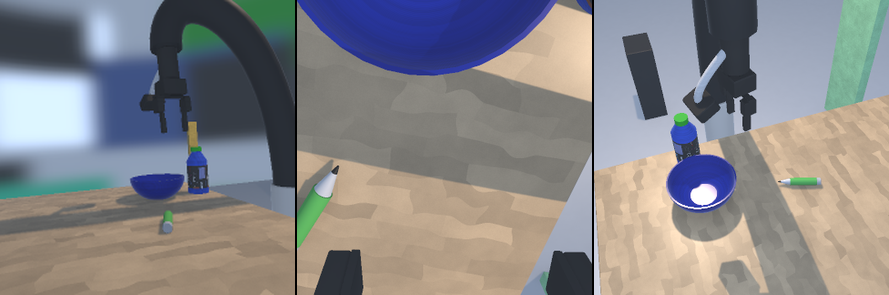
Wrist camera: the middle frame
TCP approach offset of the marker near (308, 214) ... 149 mm
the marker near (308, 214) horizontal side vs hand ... left
